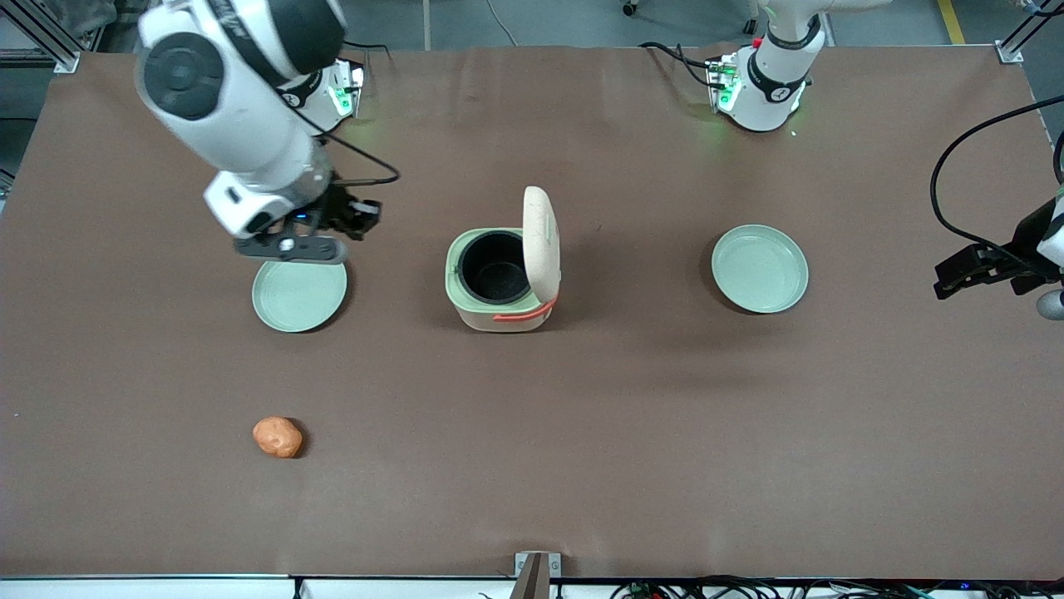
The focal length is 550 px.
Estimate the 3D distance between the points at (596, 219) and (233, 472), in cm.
88.3
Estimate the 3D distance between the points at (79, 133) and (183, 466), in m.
0.871
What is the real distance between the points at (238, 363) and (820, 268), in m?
1.213
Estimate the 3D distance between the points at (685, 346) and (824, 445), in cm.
30.8
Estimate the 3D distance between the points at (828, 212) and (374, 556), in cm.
116.1
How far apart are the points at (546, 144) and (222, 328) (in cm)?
80.5
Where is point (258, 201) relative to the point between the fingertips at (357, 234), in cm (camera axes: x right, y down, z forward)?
-2.6, -0.5, -22.9
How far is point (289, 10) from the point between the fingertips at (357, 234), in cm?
34.4
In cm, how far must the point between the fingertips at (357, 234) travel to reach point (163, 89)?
36.7
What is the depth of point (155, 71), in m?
0.425
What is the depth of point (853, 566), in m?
0.951
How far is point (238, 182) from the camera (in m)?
0.535
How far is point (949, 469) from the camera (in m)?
1.007
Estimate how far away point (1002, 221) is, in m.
1.183
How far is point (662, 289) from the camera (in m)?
1.143
